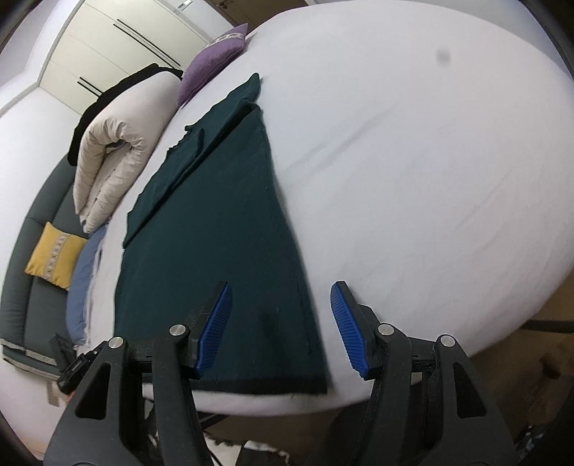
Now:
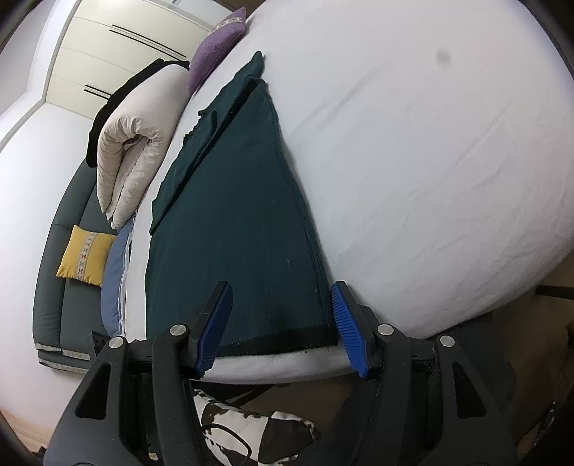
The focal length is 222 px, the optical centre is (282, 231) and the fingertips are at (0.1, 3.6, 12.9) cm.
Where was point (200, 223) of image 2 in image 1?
[178, 243]
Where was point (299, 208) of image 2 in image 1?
[289, 255]
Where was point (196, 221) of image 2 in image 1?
[174, 241]
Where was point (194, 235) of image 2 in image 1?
[171, 255]
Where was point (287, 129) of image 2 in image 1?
[280, 166]
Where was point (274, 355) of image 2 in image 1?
[255, 395]
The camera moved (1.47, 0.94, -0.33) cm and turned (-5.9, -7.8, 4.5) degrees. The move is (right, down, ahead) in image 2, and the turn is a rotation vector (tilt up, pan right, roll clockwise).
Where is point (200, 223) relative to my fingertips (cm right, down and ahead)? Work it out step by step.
Same point in image 1: (178, 243)
Lens distortion: too large to triangulate
Depth ≈ 27.7 cm
Right of the camera ≈ -10.9 cm
Down from the camera ≈ -1.0 cm
From the fingertips = (right, down, depth) - fingertips = (-10.9, -1.0, 27.7) - (0.1, 3.6, 12.9) = (-11.0, -4.6, 14.8) cm
Would the fingertips close on that exact spot? no
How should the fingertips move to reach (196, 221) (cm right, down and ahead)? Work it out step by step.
Same point in image 1: (174, 241)
Lens distortion: too large to triangulate
Depth ≈ 28.9 cm
Right of the camera ≈ -12.0 cm
Down from the camera ≈ -1.3 cm
From the fingertips = (right, down, depth) - fingertips = (-12.0, -1.3, 28.9) - (0.1, 3.6, 12.9) = (-12.1, -4.9, 16.0) cm
Would the fingertips close on that exact spot? no
